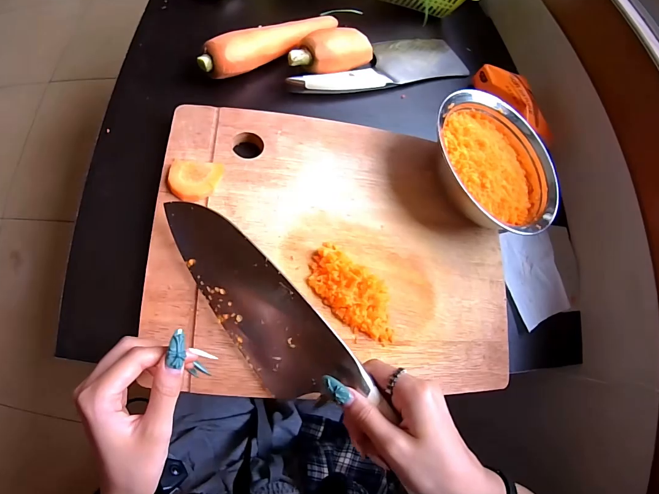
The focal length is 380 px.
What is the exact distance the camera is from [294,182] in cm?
33.3

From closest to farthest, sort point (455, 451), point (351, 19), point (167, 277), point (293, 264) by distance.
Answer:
point (455, 451) → point (167, 277) → point (293, 264) → point (351, 19)

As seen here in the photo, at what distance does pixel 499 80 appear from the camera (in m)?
0.445

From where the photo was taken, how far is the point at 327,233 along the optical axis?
0.326 meters

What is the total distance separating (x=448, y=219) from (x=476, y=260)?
0.051 metres

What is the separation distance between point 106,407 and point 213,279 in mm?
123

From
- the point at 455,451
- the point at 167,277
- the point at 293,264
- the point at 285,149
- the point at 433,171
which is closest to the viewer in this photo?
the point at 455,451

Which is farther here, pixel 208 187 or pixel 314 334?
pixel 208 187

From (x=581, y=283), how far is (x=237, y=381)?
45.3cm

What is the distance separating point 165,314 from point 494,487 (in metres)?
0.298

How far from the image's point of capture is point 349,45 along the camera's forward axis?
38.1 centimetres

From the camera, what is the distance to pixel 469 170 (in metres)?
0.348

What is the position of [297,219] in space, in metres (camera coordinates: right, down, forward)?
(-0.027, -0.023, 0.320)

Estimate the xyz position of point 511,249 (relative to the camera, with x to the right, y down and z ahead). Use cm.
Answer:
(21.5, 0.1, 40.5)

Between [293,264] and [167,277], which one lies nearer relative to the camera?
[167,277]

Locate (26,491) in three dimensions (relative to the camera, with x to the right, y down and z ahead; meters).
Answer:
(-0.901, 0.778, 0.694)

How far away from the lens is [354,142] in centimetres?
36.6

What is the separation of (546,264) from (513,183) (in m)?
0.119

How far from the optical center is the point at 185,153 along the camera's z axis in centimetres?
31.3

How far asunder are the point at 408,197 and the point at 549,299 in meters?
0.223

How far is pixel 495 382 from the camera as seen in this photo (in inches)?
13.08

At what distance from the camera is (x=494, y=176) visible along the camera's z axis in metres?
0.352

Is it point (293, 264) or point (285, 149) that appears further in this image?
point (285, 149)
